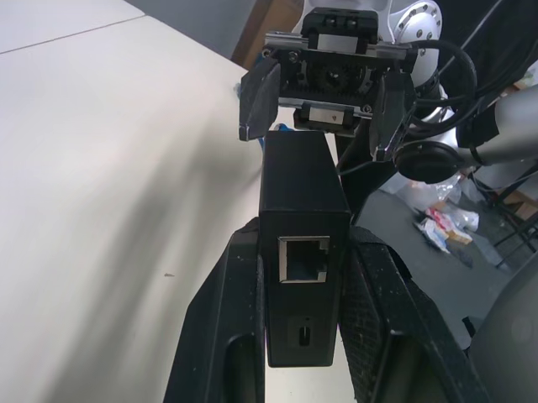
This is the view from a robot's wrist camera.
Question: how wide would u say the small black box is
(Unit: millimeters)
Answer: 19

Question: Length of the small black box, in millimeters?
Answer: 75

